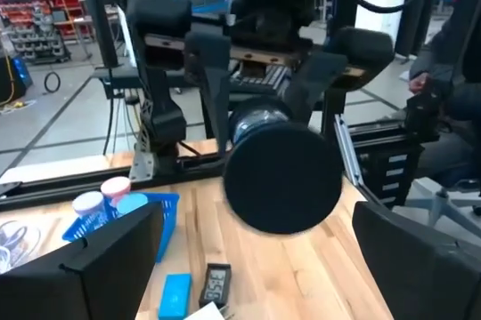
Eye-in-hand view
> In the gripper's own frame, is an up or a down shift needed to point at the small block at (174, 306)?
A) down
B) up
A
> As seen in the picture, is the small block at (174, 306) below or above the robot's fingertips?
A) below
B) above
A
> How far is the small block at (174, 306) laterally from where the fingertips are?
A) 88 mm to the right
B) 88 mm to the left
B
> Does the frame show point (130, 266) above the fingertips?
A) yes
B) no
B
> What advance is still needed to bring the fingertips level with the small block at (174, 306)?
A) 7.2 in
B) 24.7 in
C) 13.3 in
A
